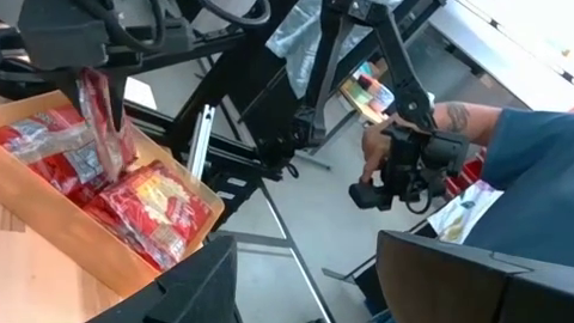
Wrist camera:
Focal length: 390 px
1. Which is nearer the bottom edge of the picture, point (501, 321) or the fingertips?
Point (501, 321)
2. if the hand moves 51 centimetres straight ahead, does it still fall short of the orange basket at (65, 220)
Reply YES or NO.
NO
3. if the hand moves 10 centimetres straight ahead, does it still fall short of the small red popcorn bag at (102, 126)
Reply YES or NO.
YES
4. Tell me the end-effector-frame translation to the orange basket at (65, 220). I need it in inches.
Left 8.5 inches / down 4.4 inches / forward 9.9 inches
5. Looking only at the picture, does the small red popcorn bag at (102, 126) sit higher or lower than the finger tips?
Higher
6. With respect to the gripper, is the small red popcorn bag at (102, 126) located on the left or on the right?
Left
